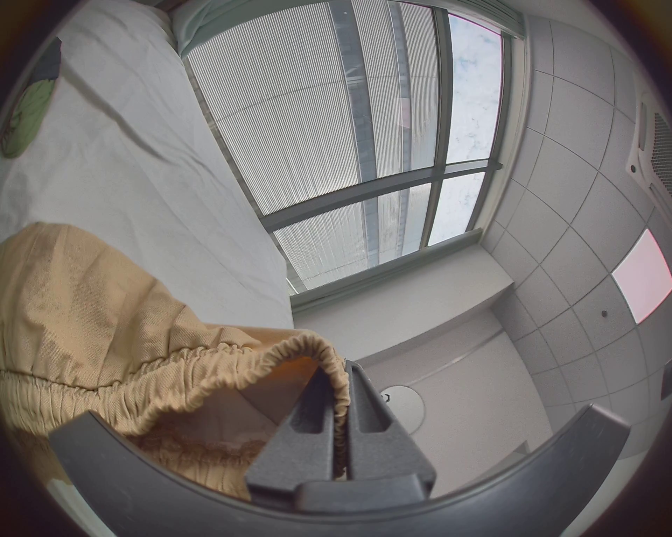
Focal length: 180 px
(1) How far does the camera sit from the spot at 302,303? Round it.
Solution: Roughly 6 ft
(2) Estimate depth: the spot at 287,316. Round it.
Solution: Roughly 4 ft
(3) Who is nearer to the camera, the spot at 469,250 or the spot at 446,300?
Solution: The spot at 446,300
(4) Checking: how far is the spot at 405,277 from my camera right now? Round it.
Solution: Roughly 7 ft
